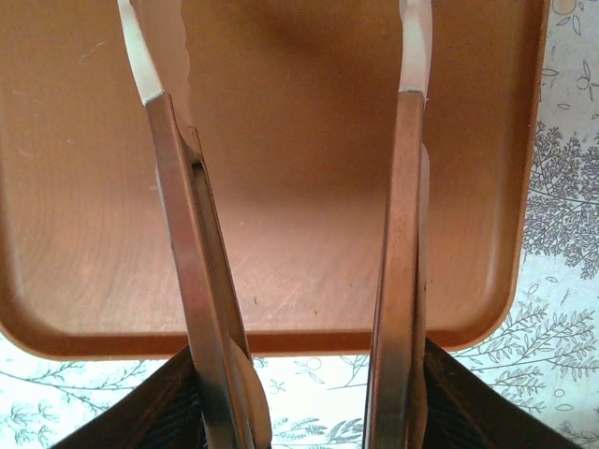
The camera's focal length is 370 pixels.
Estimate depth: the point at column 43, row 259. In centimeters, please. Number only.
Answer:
18.3
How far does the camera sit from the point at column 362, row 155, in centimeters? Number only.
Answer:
18.5
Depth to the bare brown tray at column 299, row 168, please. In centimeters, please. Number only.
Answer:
18.4
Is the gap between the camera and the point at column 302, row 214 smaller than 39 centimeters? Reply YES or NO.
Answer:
YES
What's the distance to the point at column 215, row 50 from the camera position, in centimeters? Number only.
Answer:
17.2
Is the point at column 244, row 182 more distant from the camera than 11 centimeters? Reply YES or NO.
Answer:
YES
